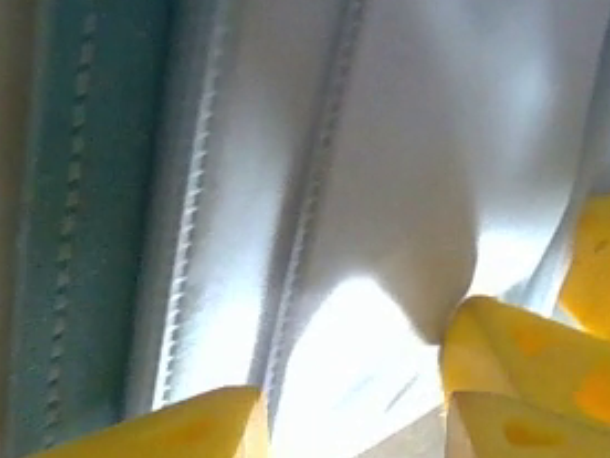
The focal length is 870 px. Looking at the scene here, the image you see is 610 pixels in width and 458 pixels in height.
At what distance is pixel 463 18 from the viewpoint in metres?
0.097

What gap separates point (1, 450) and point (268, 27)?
57mm

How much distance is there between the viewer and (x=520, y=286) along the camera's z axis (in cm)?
14.2

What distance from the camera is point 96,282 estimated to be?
93mm

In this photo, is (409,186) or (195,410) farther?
(409,186)

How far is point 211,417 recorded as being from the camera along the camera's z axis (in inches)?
3.36

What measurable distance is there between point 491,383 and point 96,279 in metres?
0.055

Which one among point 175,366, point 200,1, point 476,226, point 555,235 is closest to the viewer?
point 200,1

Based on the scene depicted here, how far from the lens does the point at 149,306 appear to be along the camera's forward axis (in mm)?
96

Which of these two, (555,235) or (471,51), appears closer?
(471,51)

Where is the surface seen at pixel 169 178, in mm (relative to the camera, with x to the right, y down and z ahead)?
(-14, -5, 88)

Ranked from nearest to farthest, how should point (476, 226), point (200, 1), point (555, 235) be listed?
point (200, 1) < point (476, 226) < point (555, 235)

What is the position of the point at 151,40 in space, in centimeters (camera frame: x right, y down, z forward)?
(-1.4, -1.8, 8.1)

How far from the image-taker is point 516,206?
12.6 centimetres

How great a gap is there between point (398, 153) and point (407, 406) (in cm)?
5.0

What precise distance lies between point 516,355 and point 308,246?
0.036 metres

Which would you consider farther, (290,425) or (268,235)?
(290,425)

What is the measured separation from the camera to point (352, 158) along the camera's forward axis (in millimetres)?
97

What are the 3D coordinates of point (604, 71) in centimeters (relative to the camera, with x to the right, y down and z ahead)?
(4.6, -2.4, 12.8)

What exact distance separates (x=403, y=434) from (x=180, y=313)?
8.0 cm

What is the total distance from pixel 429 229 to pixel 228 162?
0.036 meters

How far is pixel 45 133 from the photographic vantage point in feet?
0.267

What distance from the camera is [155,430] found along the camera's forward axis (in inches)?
3.25
